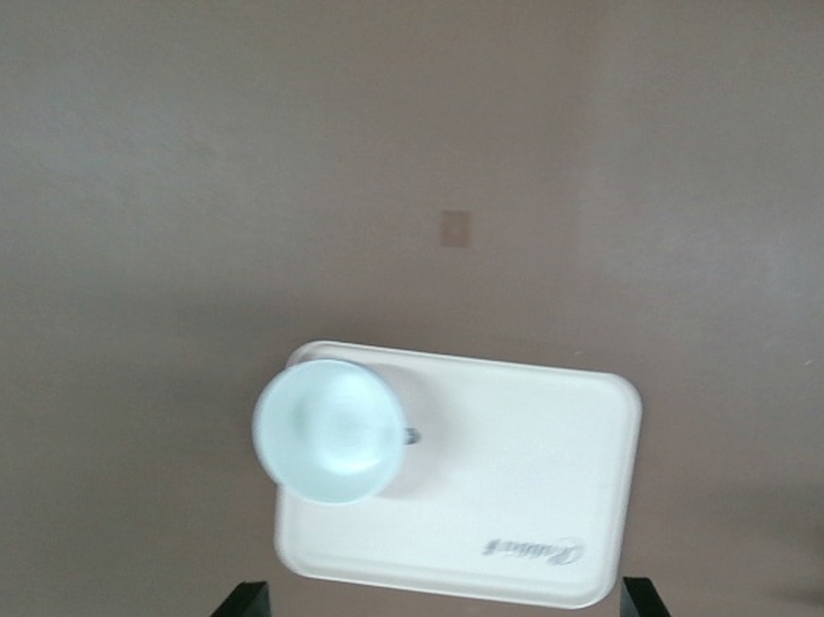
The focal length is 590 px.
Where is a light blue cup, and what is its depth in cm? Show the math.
Position in the image: (331, 430)
Opposite edges: (263, 394), (399, 468)
Span in the image = √((399 - 263)² + (468 - 394)²) = 155 px
Actual span ≈ 12.3 cm
Distance = focal length × actual span / span in the image = 590 × 12.3 / 155 = 46.8 cm
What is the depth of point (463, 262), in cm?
50.1
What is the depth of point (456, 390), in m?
0.52
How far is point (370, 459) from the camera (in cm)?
50.7
